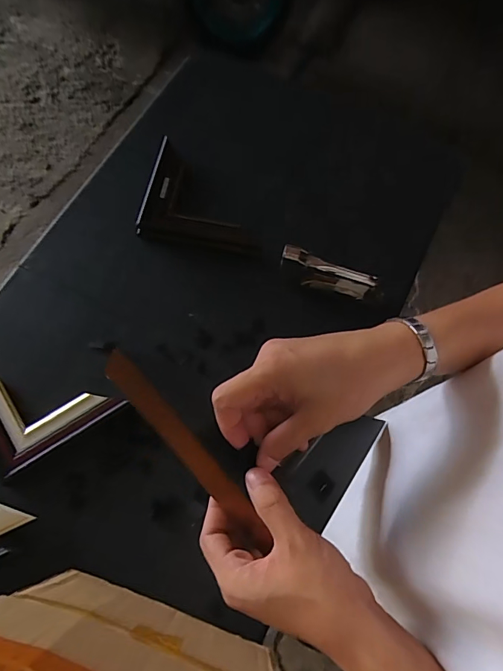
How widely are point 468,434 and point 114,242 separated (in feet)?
2.04

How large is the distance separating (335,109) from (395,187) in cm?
30.7

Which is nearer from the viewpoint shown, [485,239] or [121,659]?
[121,659]

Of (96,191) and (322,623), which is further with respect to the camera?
(96,191)

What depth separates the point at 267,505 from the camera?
10.78 inches

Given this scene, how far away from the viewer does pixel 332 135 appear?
1114mm

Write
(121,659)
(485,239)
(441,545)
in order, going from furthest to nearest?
(485,239) → (121,659) → (441,545)

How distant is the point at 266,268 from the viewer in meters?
0.71

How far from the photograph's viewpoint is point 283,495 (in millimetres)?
281

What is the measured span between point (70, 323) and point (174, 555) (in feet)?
1.26

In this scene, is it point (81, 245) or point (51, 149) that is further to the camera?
point (51, 149)

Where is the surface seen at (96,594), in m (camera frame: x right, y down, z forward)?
(-0.175, 0.293, 0.472)

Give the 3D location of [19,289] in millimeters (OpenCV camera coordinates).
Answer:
(-372, -72, 700)

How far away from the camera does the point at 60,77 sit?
1852 millimetres

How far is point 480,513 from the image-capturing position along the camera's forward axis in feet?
0.83

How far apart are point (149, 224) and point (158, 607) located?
0.57 m

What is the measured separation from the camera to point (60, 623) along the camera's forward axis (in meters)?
0.36

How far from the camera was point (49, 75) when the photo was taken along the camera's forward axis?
1.86 meters

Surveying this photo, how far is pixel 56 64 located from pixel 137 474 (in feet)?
6.53

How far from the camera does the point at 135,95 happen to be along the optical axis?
6.299ft

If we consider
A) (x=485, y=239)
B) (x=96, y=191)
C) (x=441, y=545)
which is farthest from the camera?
(x=485, y=239)

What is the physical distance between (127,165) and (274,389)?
0.65m

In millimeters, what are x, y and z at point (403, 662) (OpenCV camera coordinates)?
(89, 192, 235)
